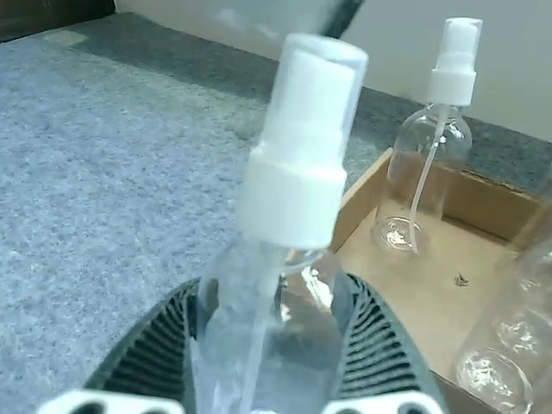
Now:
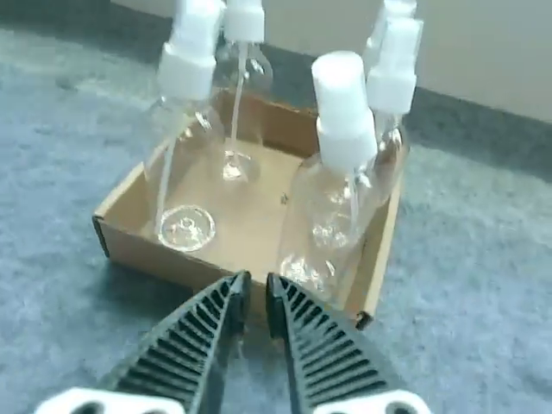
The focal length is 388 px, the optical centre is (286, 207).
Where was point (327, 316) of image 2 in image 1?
on the gripper
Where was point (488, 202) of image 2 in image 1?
out of view
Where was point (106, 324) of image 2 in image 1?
hidden
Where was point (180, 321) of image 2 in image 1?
on the gripper
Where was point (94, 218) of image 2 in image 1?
hidden
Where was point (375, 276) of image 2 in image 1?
out of view
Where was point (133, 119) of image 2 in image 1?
hidden
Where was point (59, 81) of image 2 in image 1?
[239, 135]
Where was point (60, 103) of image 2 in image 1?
[239, 154]
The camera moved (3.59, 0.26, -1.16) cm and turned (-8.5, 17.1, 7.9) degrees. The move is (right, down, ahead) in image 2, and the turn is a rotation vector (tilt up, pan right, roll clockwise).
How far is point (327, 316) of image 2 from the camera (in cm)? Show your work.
Match in image 1: it moves with the camera, so can't triangulate
Depth ≈ 10.3 cm
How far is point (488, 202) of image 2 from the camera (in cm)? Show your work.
Match in image 1: out of view, so can't triangulate
Depth ≈ 31.4 cm
